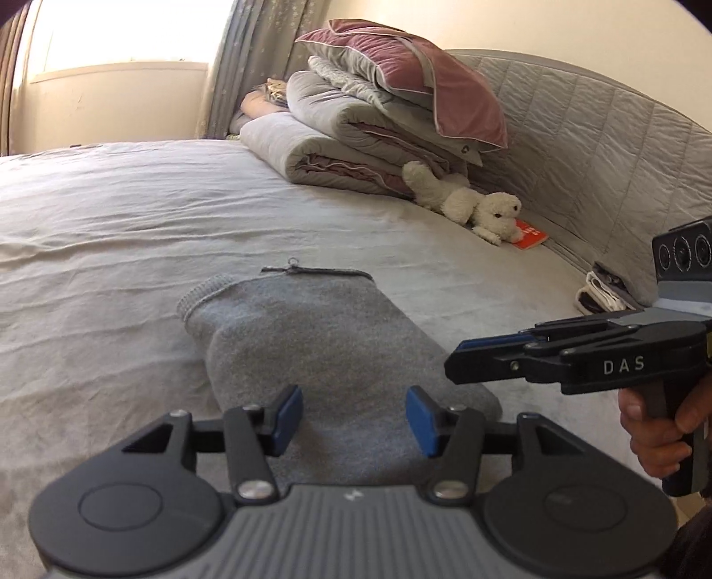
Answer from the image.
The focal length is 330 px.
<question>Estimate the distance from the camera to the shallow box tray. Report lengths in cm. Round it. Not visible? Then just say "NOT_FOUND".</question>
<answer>NOT_FOUND</answer>
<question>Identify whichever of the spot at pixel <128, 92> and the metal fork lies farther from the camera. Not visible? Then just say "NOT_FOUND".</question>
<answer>NOT_FOUND</answer>
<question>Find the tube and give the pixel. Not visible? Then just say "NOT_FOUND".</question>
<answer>NOT_FOUND</answer>
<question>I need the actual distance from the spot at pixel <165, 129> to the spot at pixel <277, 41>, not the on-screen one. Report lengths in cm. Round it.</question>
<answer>102</answer>
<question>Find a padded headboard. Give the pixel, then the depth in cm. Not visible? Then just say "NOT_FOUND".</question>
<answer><600, 147>, 70 cm</answer>
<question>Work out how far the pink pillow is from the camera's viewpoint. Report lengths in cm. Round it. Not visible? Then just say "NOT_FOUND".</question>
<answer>57</answer>
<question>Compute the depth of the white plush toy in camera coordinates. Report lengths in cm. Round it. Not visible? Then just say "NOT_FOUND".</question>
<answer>75</answer>
